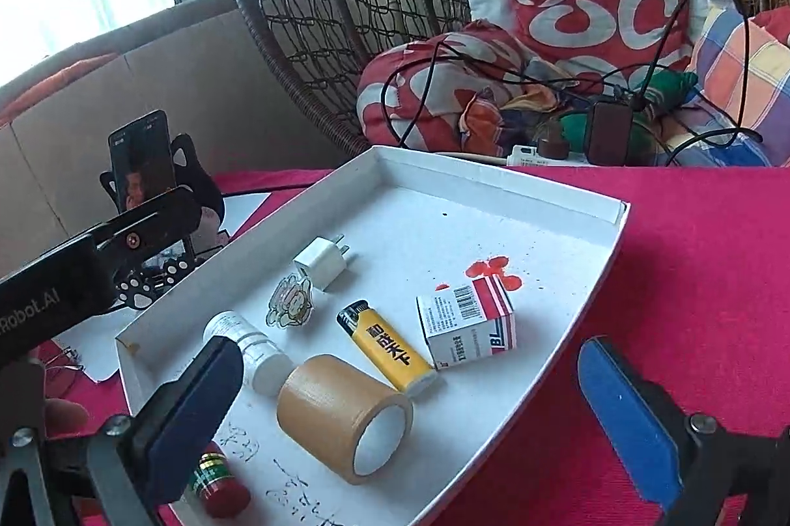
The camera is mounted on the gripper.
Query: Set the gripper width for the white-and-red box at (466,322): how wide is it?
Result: Approximately 4.8 centimeters.
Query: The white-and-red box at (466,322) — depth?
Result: Approximately 20.1 centimeters.
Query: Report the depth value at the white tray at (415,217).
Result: Approximately 34.6 centimeters.
